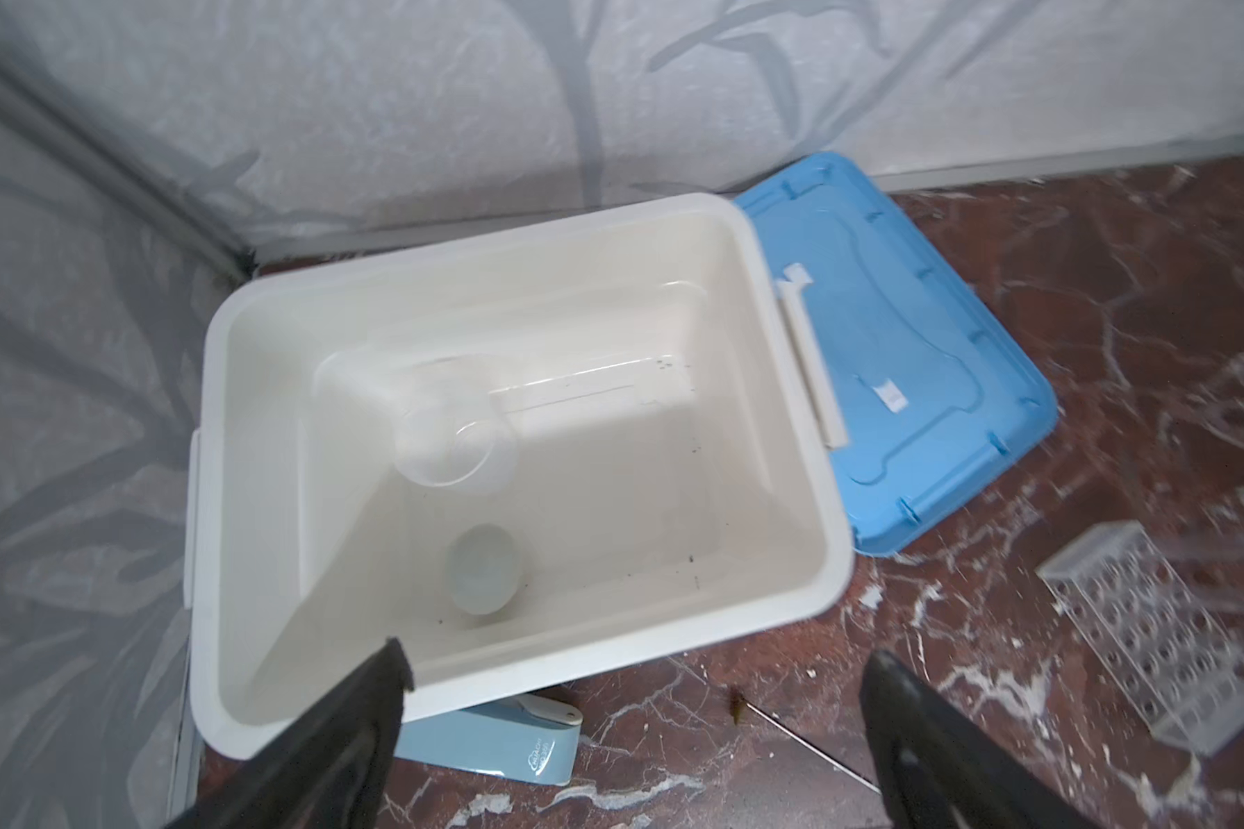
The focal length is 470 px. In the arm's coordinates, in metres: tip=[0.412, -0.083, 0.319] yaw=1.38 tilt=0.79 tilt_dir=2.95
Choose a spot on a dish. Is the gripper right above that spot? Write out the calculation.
Dish: pixel (486, 577)
Spot straight below the gripper: (626, 621)
Gap right in the picture ≈ -0.110 m
Gap up in the picture ≈ 0.020 m
Picture right, in the arm's axes = (cos(yaw), sin(yaw)) = (cos(1.38), sin(1.38)) = (0.190, 0.982)
Picture up, in the arm's axes = (-sin(yaw), cos(yaw)) = (-0.982, 0.190)
Move = gap right · picture right + gap up · picture up = -0.110 · (0.190, 0.982) + 0.020 · (-0.982, 0.190) = (-0.041, -0.104) m
Goal = tip + move = (0.412, -0.083) + (-0.041, -0.104) = (0.371, -0.187) m
Distance to move = √((-0.041)² + (-0.104)²) = 0.112 m
Lined up (within 0.02 m)? 0.112 ≥ 0.02, so no
